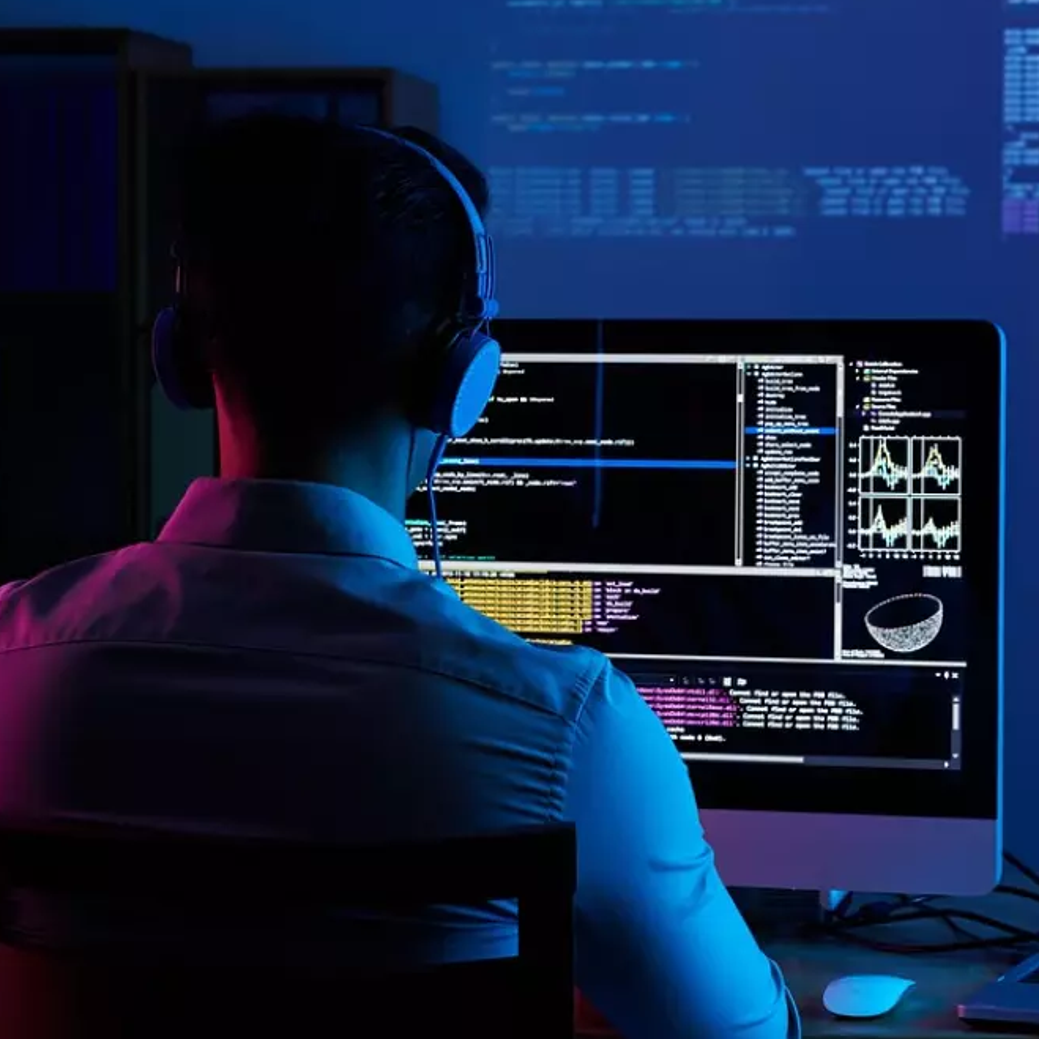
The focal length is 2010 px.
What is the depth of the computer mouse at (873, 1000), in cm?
181.2
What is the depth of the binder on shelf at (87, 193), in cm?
320.7
